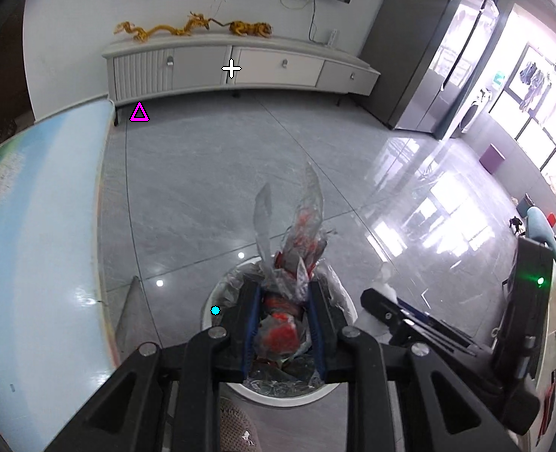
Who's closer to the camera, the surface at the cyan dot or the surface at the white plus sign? The surface at the cyan dot
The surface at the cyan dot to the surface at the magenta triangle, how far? 1236 mm
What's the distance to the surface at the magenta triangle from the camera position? 1004 mm
